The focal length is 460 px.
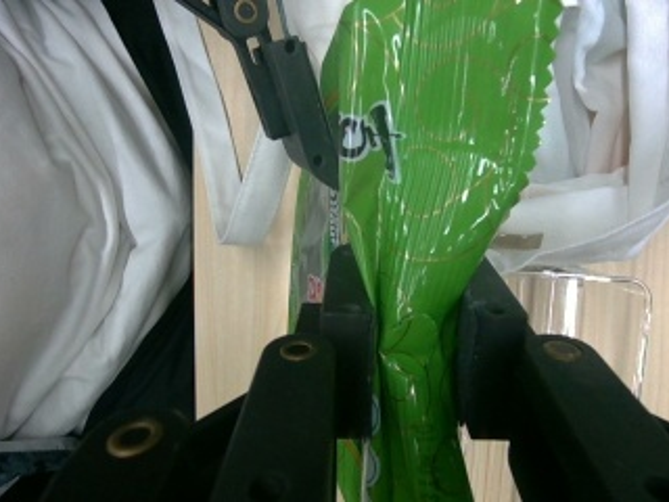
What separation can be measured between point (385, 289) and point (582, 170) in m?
0.242

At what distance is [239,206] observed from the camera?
0.849ft

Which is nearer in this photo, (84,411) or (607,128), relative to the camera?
(607,128)

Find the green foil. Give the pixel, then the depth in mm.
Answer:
(433, 134), 72 mm

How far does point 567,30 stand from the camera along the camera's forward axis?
0.258 meters

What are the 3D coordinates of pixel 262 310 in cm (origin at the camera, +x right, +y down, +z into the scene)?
(-5.0, 4.2, 32.3)

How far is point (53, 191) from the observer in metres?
0.317

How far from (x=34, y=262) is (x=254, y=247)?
141 millimetres

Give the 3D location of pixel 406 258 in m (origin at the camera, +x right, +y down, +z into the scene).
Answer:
(0.013, 0.001, 0.078)

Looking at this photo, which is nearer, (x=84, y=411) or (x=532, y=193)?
(x=532, y=193)

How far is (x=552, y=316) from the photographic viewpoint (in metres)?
0.295

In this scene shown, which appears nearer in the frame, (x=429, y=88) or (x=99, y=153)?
(x=429, y=88)

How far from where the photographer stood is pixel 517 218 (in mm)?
221

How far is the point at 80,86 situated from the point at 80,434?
29.5 centimetres

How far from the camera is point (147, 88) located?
1.198 feet

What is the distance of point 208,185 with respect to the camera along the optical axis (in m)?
0.306

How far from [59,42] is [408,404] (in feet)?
1.282

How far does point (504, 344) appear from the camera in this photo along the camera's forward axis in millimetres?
74
